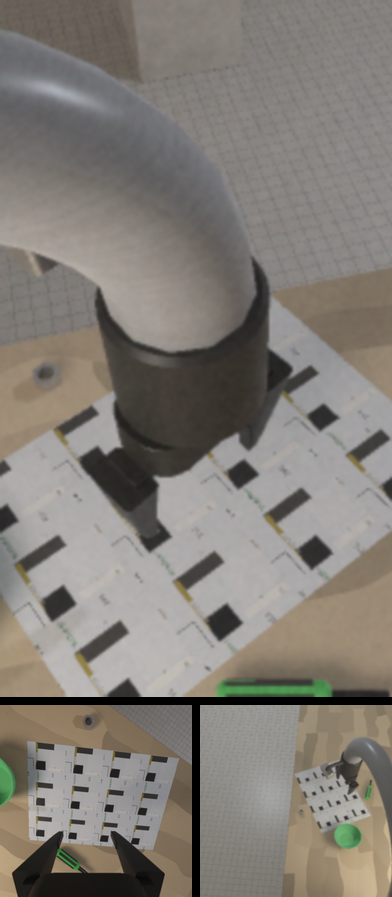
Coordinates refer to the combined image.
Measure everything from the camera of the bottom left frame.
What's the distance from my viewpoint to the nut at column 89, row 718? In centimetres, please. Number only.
18.0
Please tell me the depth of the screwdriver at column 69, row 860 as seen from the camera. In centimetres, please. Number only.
22.5
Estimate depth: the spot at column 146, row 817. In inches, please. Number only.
9.6
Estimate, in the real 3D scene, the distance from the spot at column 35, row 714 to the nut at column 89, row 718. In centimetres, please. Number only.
9.8
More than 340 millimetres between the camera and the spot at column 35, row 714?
no
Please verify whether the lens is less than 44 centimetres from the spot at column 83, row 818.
yes
